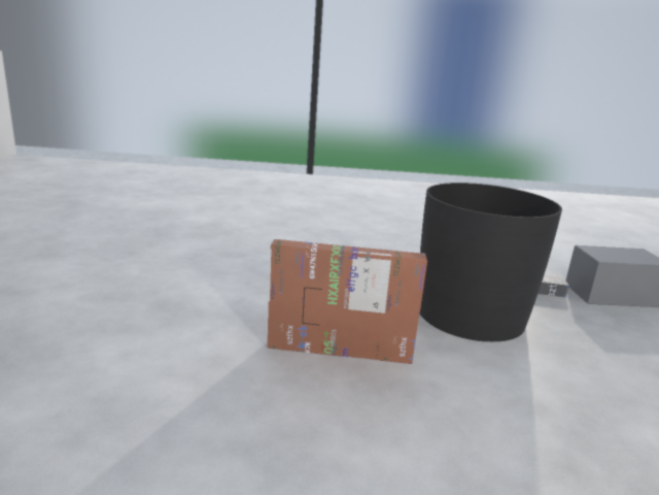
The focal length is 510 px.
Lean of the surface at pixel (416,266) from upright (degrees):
0 deg
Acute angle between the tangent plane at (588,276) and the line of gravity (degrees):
0 deg
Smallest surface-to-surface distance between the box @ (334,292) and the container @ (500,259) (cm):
4.1 centimetres
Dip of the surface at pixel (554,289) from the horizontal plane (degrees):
89 deg
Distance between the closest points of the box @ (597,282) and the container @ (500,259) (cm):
7.1 centimetres
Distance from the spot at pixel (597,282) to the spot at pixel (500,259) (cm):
15.2 centimetres
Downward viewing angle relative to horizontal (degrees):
20 deg
